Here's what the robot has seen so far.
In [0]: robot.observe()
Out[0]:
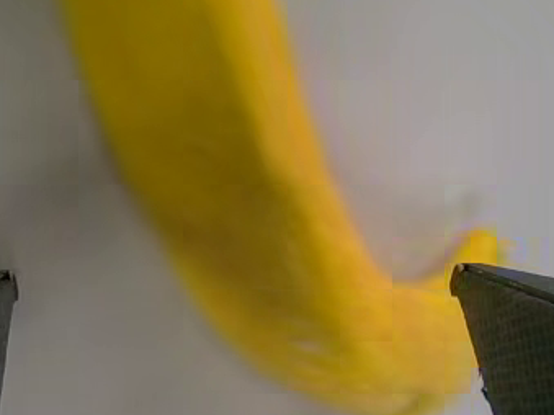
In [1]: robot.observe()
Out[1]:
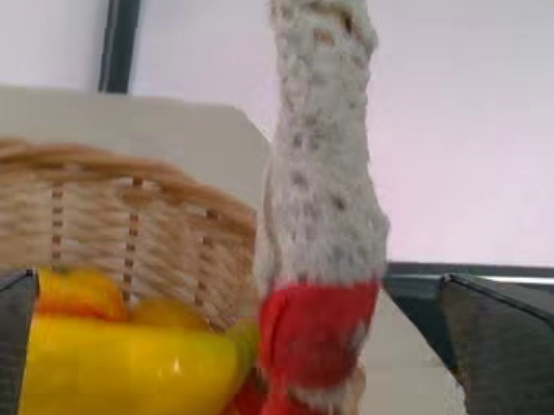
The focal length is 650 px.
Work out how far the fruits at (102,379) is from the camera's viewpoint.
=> Its depth is about 0.198 m.
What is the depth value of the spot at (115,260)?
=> I'd say 0.284 m.
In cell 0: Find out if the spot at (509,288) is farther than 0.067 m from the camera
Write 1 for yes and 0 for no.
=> 1
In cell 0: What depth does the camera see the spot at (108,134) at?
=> That's 0.103 m.
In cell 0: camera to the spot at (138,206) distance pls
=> The depth is 0.108 m.
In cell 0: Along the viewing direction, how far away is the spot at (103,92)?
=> Somewhere near 0.091 m.
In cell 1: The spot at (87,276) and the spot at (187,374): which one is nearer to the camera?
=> The spot at (187,374) is closest.
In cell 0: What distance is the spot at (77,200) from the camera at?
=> Roughly 0.104 m.
